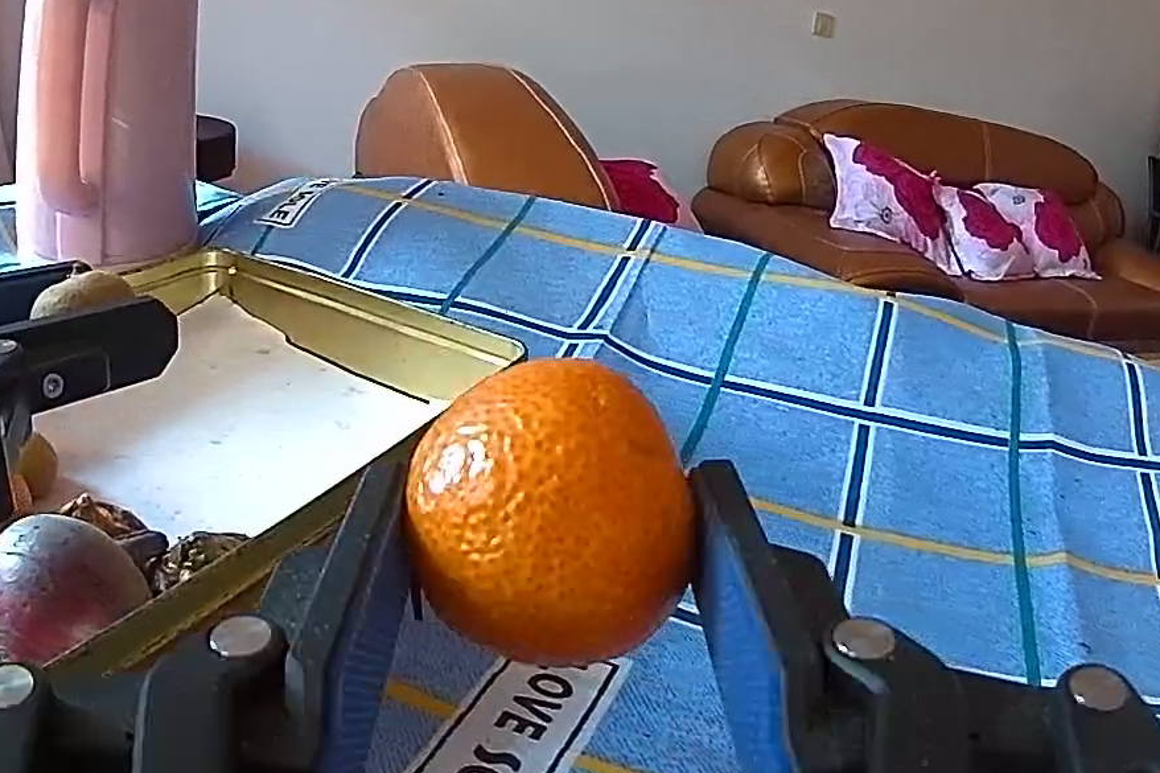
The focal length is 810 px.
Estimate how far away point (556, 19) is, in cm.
258.0
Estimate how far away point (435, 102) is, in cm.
148.7
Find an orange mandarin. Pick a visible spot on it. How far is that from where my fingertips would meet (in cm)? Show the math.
Where the fingertips would meet: at (551, 495), depth ≈ 12.9 cm
Orange mandarin: at (552, 509), depth ≈ 9.7 cm
Forward = object depth - fingertip depth = 9.7 - 12.9 = -3.2 cm
Right of the fingertips ≈ 0.0 cm
Down from the fingertips ≈ -0.7 cm
Distance = √(forward² + right² + down²) = √((-3.2)² + 0.0² + (-0.7)²) = 3.3 cm
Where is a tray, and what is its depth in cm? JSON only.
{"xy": [404, 334], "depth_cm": 36.9}
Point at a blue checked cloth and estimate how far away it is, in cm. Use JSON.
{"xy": [1131, 552], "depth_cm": 27.6}
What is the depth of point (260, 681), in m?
0.070
